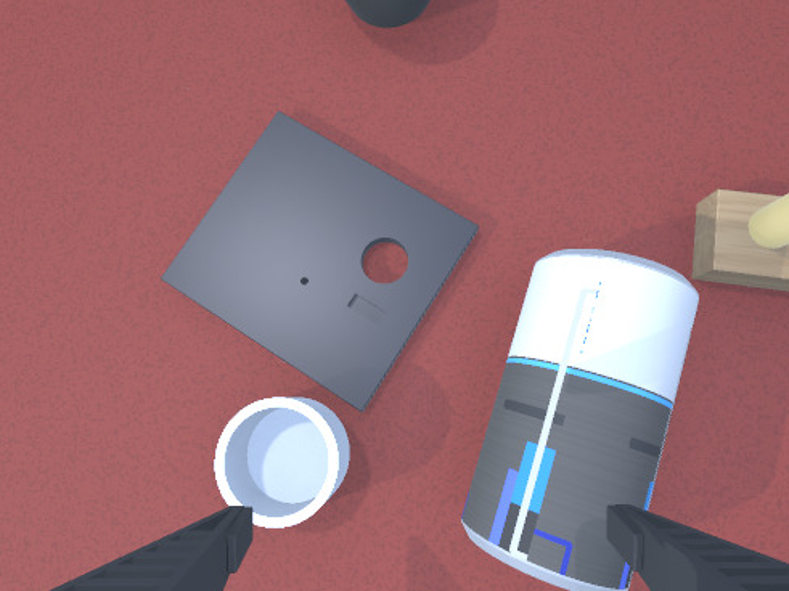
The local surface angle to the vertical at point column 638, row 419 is 67 degrees.
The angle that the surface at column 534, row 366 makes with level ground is 51 degrees.
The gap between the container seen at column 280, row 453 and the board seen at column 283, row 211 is 0.3 inches.
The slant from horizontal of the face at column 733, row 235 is 0 degrees.
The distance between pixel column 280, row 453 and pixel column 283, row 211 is 4.8 inches.
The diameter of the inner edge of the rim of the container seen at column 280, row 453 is 1.8 inches.
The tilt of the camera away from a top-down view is 11 degrees.
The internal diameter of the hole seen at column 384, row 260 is 0.9 inches.
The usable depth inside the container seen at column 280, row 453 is 1.1 inches.
